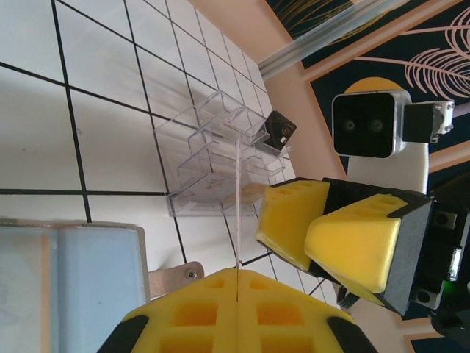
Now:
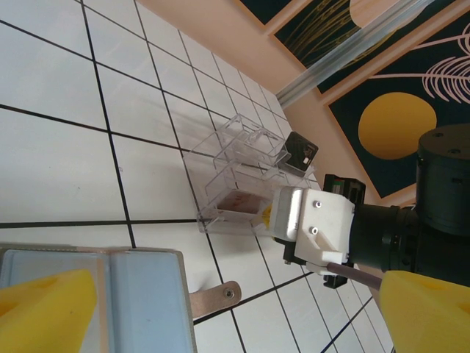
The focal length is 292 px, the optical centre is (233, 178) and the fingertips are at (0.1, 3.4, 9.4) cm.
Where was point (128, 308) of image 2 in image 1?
[77, 290]
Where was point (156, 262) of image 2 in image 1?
[113, 239]
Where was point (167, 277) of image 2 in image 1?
[124, 256]
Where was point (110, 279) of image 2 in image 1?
[57, 257]
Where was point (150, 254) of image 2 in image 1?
[106, 230]
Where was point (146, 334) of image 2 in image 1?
[96, 317]
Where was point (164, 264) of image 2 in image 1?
[121, 241]
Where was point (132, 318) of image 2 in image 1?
[81, 301]
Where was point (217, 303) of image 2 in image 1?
[177, 283]
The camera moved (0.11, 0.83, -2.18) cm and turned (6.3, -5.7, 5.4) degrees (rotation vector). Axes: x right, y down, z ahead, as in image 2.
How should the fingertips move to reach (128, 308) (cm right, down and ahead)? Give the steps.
In image 1: (77, 290)
Lens distortion: small
Corrected for the turn = (77, 290) rotated by (-6.3, 5.7, -5.4) degrees = (118, 336)
Shift in y = 336 - 308 = 28 px
Pixels from centre = 336 - 178 = 158 px
Depth = (focal length * move down - pixels from centre * move ahead) / shift = (292 * 0.83 - 158 * (-2.18)) / 28 = (242.36 - (-344.44)) / 28 = 586.8 / 28 = 21.0 cm
Right of the camera ~ -7.6 cm
Down from the camera ~ 9.5 cm
From the fingertips = (right, down, depth) - fingertips = (-7.6, 9.5, 21.0) - (0.1, 3.4, 9.4) = (-7.7, 6.1, 11.6) cm
Would closing now pinch that exact spot? no
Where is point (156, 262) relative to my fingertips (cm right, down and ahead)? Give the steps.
In image 1: (113, 239)
Lens distortion: small
Corrected for the turn = (113, 239) rotated by (-6.3, 5.7, -5.4) degrees = (150, 280)
Shift in y = 280 - 262 = 18 px
Pixels from centre = 280 - 178 = 102 px
Depth = (focal length * move down - pixels from centre * move ahead) / shift = (292 * 0.83 - 102 * (-2.18)) / 18 = (242.36 - (-222.36)) / 18 = 464.72 / 18 = 25.8 cm
Right of the camera = (x - centre x) * depth / focal length = (156 - 233) * 25.8 / 292 = -6.8 cm
Down from the camera = (y - centre y) * depth / focal length = (262 - 178) * 25.8 / 292 = 7.4 cm
From the fingertips = (right, down, depth) - fingertips = (-6.8, 7.4, 25.8) - (0.1, 3.4, 9.4) = (-6.9, 4.0, 16.4) cm
Would closing now pinch that exact spot? no
